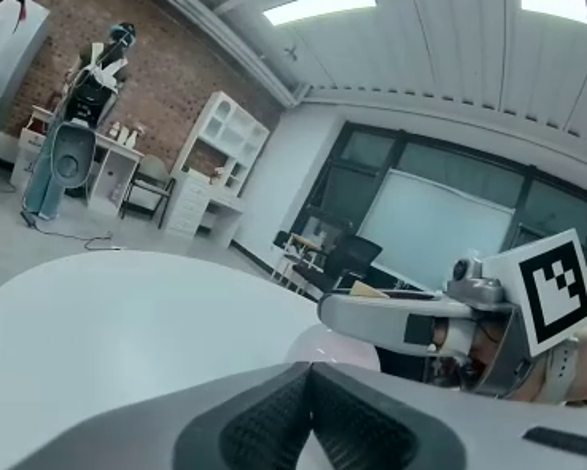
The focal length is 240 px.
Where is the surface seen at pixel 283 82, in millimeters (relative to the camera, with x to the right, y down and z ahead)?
(-182, -2545, 3668)

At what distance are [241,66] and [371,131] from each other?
7.108 ft

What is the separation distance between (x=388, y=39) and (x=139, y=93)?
2.851 meters

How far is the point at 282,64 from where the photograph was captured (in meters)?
3.343

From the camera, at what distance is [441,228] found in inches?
99.15

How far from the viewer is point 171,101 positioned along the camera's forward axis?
274.6cm

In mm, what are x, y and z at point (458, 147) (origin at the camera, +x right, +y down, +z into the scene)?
(2066, -1134, 2575)

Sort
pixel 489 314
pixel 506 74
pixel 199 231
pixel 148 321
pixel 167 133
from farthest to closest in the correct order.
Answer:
pixel 199 231
pixel 167 133
pixel 506 74
pixel 148 321
pixel 489 314

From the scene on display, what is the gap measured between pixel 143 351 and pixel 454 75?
3.073 m

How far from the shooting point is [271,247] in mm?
3413

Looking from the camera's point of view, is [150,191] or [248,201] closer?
[150,191]

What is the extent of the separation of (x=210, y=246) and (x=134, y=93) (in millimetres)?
2165

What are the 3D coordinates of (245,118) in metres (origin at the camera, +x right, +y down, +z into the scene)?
(-0.706, -1.699, 3.337)

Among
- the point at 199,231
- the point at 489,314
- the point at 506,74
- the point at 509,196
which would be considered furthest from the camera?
the point at 199,231

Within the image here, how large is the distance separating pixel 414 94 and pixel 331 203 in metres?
1.836

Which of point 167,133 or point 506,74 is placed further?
point 167,133

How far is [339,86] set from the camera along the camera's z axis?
3.265 m

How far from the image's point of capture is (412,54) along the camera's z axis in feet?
6.632

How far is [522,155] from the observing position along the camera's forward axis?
197.7cm

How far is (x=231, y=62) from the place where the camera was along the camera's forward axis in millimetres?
3054

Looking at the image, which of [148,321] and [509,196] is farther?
[509,196]

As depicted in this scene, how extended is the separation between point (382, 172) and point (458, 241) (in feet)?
4.313

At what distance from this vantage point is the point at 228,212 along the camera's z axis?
367.9 cm
